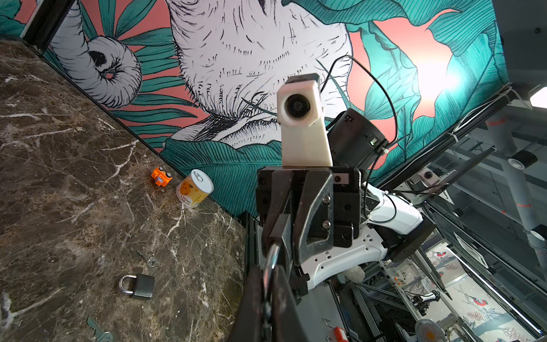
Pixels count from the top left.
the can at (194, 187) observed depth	49.7 centimeters
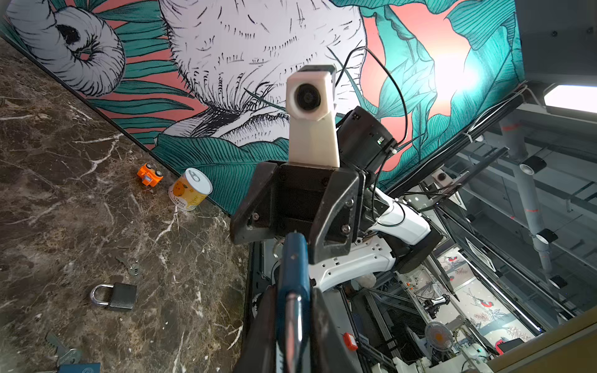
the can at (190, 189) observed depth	47.3 centimeters
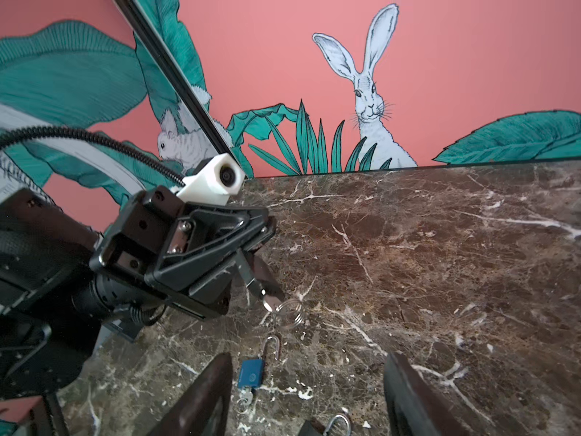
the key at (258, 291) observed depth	14.4 centimeters
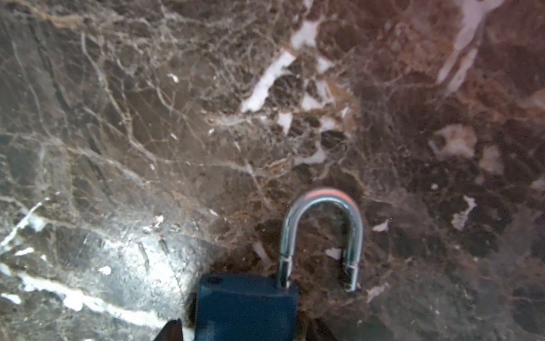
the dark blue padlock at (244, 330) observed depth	8.4 centimeters
